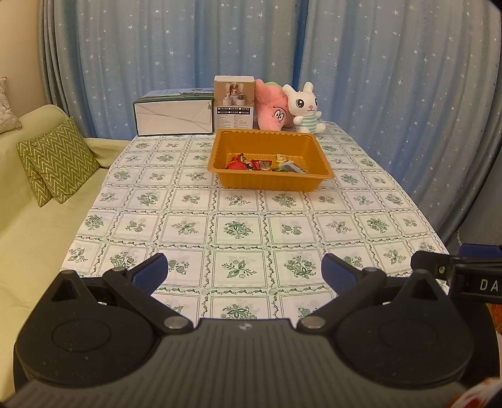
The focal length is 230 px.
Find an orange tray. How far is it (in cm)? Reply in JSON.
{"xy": [270, 185], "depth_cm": 52.2}
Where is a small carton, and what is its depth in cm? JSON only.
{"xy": [234, 102], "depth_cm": 73.1}
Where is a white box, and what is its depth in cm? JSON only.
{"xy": [173, 115], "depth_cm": 72.4}
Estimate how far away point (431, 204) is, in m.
1.052
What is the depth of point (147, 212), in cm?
46.2
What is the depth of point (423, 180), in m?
1.064
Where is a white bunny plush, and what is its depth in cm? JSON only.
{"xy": [306, 108], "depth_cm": 72.6}
